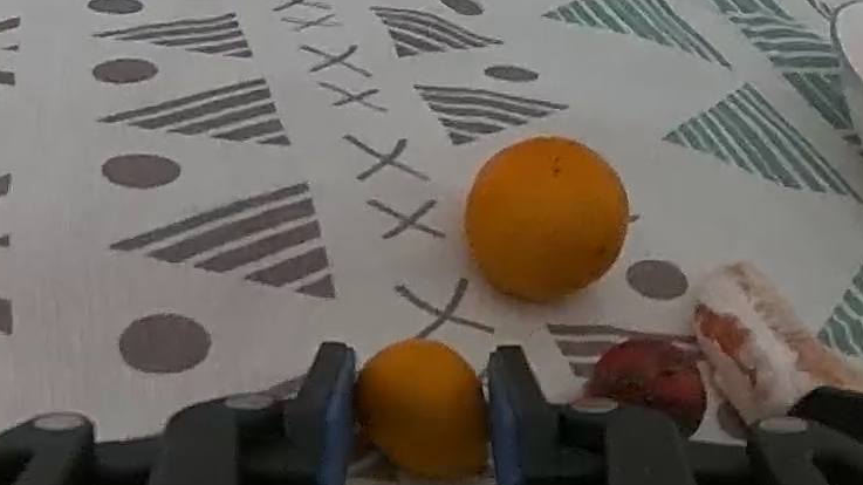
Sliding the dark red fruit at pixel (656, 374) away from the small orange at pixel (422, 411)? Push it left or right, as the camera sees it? Right
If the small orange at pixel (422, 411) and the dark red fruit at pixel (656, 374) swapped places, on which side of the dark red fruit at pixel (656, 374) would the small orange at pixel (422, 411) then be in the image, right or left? Right
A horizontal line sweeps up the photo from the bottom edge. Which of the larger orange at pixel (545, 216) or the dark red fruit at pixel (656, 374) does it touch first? The dark red fruit
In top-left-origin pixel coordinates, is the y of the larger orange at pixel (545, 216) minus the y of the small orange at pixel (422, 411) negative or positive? Negative
